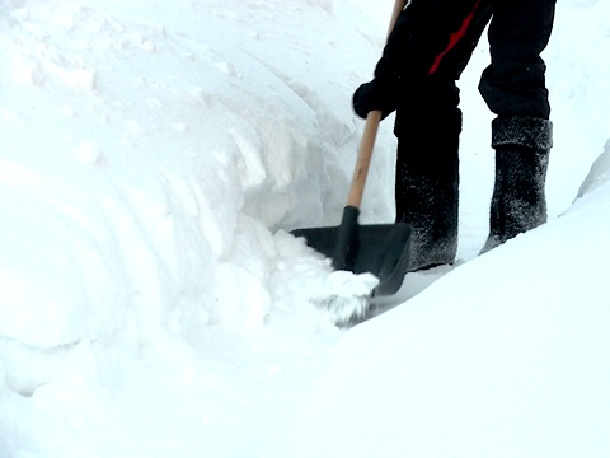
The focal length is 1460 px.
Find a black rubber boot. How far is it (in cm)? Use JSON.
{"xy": [428, 183], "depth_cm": 370.2}
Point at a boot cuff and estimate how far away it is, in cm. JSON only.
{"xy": [522, 132], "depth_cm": 348.1}
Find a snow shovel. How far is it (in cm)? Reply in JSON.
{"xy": [366, 237], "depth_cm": 328.6}
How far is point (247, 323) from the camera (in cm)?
284.5
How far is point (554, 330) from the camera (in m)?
2.344
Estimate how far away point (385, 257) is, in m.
3.213
